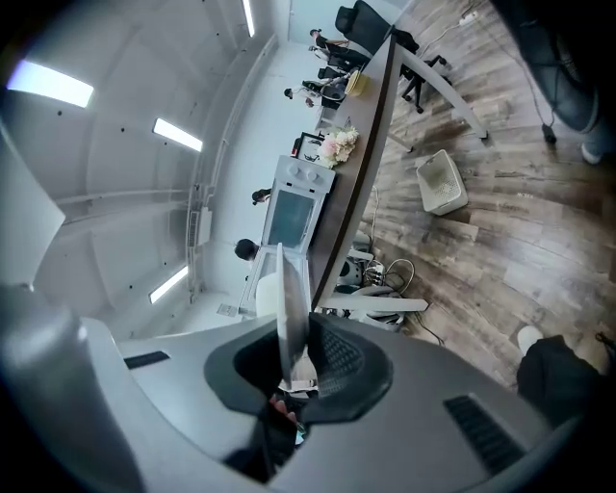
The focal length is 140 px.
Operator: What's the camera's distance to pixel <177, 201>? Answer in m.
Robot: approximately 2.62 m
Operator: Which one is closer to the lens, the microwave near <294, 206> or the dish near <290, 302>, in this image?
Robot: the dish
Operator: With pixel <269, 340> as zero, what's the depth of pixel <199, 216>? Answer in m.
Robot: approximately 2.97 m
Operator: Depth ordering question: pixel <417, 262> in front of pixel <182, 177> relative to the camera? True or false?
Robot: true
